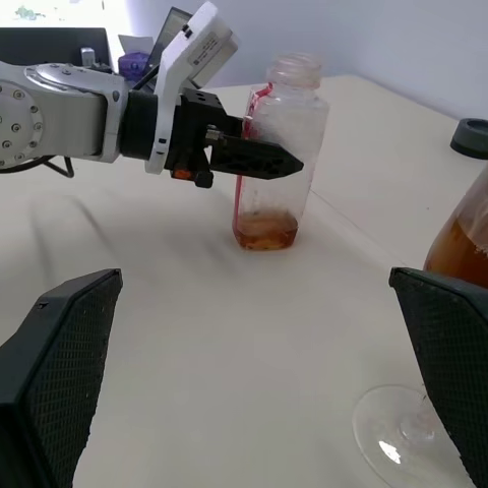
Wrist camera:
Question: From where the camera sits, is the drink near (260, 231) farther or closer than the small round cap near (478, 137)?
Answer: Closer.

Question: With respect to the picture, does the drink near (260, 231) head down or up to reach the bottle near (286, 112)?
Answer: Up.

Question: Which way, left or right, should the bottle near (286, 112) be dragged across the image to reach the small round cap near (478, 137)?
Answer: Right.

